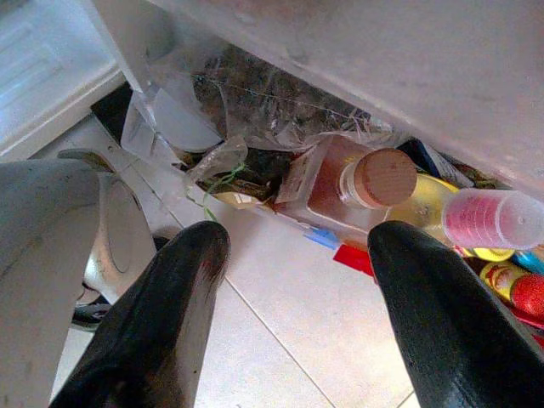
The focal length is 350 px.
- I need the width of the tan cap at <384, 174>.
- approximately 0.034 m
